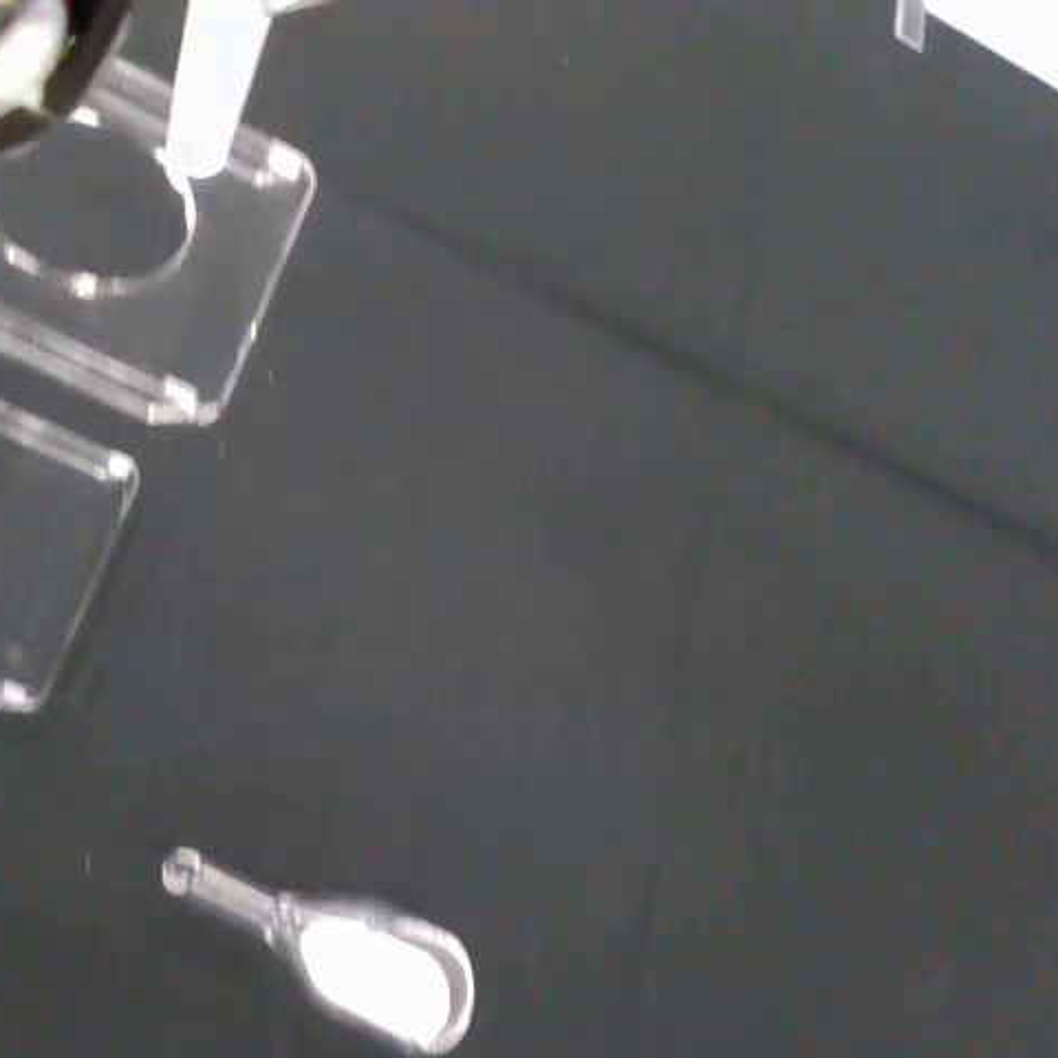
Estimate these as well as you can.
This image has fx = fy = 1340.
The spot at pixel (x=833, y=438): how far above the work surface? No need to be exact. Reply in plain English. Measured up from the work surface, the spot at pixel (x=833, y=438) is at 0.00 metres.
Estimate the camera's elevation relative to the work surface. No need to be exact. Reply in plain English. The camera is 0.42 metres above the work surface.
